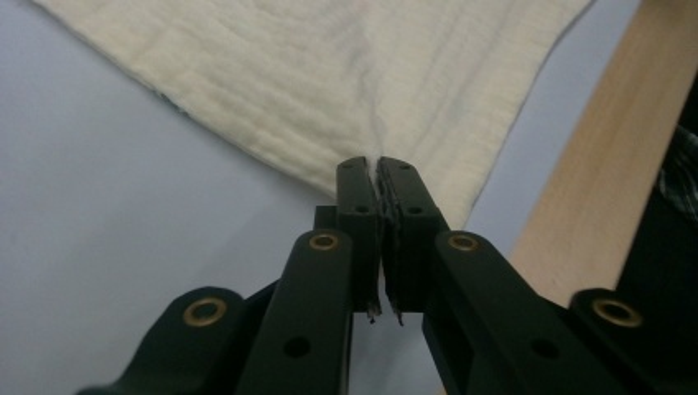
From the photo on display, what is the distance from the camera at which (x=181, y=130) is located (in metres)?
0.128

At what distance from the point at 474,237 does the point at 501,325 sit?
0.087 ft

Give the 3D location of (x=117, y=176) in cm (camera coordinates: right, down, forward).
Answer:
(-7.8, -0.7, 11.9)

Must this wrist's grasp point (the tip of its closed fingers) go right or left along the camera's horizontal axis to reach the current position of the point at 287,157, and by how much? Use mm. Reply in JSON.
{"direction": "left", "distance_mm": 30}

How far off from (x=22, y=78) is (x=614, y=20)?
0.266 m

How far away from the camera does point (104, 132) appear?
124 millimetres

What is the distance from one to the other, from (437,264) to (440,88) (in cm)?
10.0

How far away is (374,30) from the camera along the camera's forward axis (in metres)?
0.159

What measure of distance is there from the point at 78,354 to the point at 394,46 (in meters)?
0.158

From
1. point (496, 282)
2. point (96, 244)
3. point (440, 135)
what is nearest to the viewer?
point (496, 282)

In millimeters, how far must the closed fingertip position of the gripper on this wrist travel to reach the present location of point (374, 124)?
35

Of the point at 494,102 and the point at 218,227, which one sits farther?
the point at 494,102

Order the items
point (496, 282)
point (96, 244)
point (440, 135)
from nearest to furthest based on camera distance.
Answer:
point (496, 282)
point (96, 244)
point (440, 135)

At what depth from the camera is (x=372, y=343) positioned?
11.3 cm

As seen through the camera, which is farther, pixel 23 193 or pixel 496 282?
pixel 23 193

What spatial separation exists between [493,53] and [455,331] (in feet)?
0.449

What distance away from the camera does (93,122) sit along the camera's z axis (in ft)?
0.409

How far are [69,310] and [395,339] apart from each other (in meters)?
0.098

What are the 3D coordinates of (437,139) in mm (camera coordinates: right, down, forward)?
(33, -22, 136)

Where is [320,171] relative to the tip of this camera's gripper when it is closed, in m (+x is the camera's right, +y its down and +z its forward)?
(-0.019, -0.010, 0.007)

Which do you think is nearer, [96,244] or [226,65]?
[96,244]

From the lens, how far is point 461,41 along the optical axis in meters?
0.162

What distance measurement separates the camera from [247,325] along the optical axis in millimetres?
62

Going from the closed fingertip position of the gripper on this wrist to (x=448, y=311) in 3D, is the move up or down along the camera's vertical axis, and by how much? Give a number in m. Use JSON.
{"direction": "down", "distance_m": 0.023}

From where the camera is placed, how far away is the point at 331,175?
11.9cm

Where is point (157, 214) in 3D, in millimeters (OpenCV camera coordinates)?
(-63, 6, 117)

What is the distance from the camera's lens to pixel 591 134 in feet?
0.555
